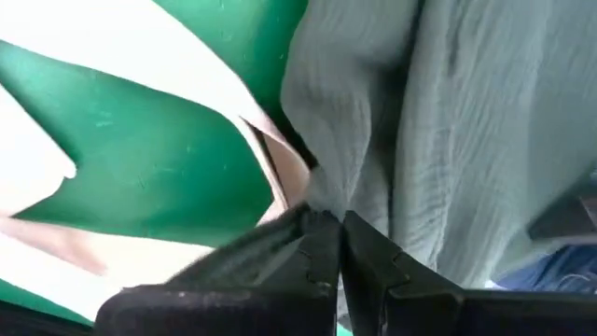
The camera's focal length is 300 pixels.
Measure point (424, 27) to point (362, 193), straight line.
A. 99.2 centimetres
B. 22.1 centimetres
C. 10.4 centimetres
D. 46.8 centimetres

C.

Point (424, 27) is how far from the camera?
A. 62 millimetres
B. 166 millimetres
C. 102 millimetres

B.

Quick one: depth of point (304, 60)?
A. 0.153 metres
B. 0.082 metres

A.

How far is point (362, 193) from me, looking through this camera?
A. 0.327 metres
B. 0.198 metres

B.

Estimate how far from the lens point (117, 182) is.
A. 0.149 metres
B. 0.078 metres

A.

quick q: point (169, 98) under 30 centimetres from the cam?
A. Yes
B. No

A.

